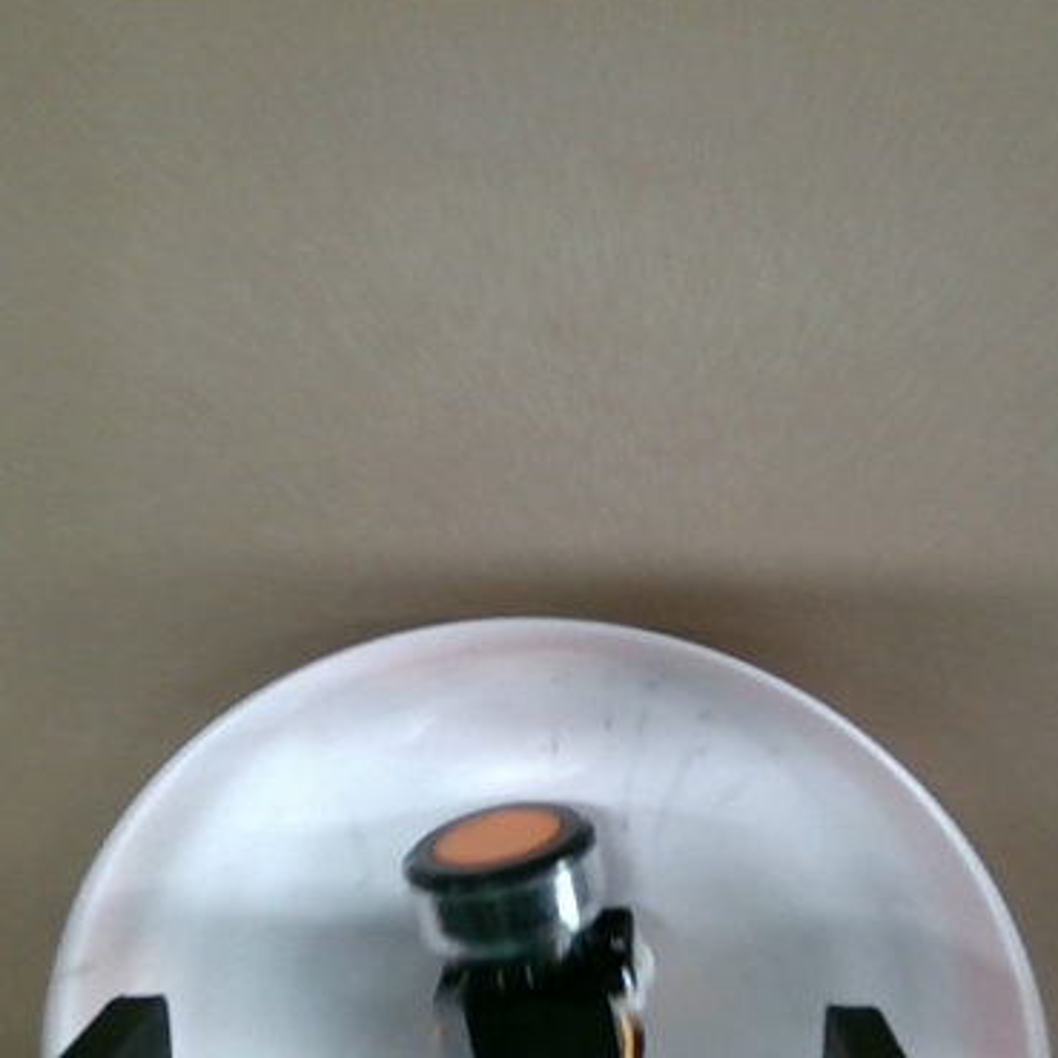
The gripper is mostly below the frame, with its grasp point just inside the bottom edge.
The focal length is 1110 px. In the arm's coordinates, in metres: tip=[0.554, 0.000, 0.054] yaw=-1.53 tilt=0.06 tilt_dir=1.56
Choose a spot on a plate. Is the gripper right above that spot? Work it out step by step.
Plate: at (792, 873)
Going straight down, the gripper lands at: (525, 959)
Offset right in the image ≈ 0.048 m
Offset up in the image ≈ 0.007 m
Image right, in the arm's axes = (cos(yaw), sin(yaw)) = (cos(-1.53), sin(-1.53)) = (0.041, -0.999)
Image up, in the arm's axes = (-sin(yaw), cos(yaw)) = (0.999, 0.041)
Move = offset right * image right + offset up * image up = 0.048 * (0.041, -0.999) + 0.007 * (0.999, 0.041) = (0.009, -0.048) m
Target = tip + move = (0.554, 0.000) + (0.009, -0.048) = (0.563, -0.048) m
Distance to move = sqrt(0.009^2 + (-0.048)^2) = 0.049 m
Lined up (within 0.02 m)? 0.049 >= 0.02, so no
